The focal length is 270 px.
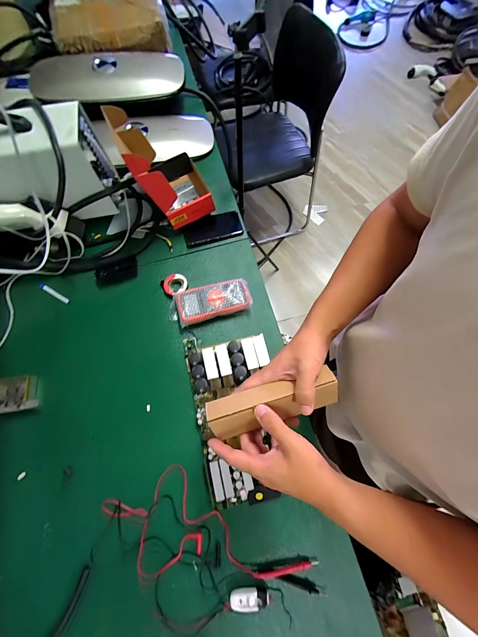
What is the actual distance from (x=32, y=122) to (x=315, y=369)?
781 millimetres

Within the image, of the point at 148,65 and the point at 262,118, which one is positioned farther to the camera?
the point at 262,118

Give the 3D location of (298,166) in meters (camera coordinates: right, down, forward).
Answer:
(0.270, -0.696, 1.257)

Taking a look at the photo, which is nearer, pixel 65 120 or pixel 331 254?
pixel 65 120

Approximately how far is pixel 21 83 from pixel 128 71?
16.21 inches

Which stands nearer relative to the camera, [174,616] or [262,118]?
[174,616]

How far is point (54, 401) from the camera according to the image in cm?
67.0

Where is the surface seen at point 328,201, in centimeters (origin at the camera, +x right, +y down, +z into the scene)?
(57.2, -74.2, 175.0)

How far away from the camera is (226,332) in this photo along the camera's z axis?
0.70 metres

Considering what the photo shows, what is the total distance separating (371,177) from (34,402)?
2139 millimetres

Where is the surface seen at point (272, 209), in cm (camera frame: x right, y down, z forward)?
(20.4, -67.2, 169.9)

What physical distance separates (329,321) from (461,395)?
0.18 m

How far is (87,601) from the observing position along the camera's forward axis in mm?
515

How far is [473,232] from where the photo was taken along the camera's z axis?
0.21 meters

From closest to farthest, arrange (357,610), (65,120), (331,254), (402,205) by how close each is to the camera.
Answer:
(402,205) < (357,610) < (65,120) < (331,254)

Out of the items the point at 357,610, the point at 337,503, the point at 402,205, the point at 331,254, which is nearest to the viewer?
the point at 337,503

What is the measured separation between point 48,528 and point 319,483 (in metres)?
0.61

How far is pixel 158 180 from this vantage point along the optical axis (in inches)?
24.63

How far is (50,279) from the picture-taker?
2.397 feet

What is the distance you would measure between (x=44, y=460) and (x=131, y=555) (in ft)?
0.91

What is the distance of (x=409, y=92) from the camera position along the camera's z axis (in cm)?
205.5

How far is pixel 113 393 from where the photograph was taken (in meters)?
0.68

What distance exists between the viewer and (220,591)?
522 millimetres
